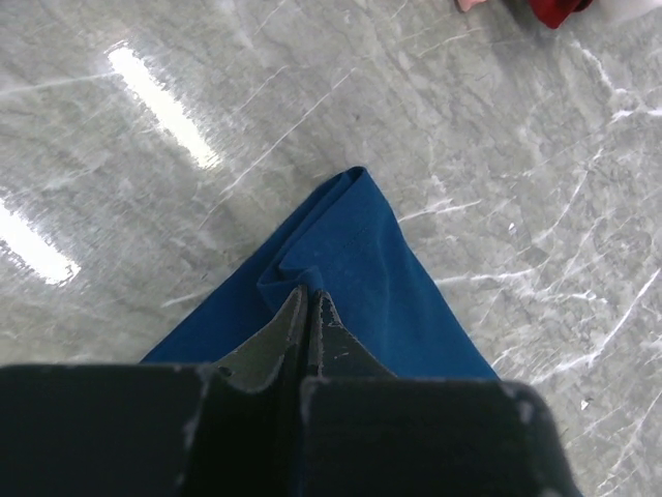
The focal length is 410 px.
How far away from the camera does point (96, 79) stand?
159 millimetres

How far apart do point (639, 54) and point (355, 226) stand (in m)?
0.245

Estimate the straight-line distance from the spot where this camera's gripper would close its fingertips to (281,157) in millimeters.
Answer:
78

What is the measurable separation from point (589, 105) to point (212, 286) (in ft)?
0.869

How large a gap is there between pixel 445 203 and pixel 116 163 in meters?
0.170

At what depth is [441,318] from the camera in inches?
9.41

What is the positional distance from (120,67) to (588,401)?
1.279 ft

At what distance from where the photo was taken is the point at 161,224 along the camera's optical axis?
17.8 cm

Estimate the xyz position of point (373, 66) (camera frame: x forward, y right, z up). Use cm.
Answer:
(20.3, 2.2, 9.3)

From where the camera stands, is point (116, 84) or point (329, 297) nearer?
point (329, 297)

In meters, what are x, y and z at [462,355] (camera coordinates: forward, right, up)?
(0.251, 0.083, -0.065)

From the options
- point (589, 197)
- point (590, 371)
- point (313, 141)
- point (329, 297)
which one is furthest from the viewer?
point (590, 371)

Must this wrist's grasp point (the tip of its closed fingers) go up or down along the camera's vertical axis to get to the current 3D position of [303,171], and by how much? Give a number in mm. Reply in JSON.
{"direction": "up", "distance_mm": 57}

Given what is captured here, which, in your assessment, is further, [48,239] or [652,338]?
[652,338]

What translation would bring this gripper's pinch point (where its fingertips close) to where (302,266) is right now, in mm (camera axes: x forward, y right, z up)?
(45, -7, 10)

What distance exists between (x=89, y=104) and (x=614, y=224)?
0.340 m

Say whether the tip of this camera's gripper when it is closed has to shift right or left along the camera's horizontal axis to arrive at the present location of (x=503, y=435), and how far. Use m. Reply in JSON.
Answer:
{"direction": "right", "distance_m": 0.019}

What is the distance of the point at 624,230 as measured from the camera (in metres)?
0.304

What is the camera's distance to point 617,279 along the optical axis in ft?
1.021

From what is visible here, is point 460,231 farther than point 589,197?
No

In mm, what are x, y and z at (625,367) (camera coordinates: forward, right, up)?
(338, 249, -98)

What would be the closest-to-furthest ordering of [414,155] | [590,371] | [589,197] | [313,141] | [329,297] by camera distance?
[329,297] → [313,141] → [414,155] → [589,197] → [590,371]

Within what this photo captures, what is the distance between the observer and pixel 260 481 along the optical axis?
0.062 meters

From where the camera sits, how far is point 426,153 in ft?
0.735

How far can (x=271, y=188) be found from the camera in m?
0.194

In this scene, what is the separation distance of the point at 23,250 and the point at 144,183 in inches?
2.09

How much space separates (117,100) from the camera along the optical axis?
163mm
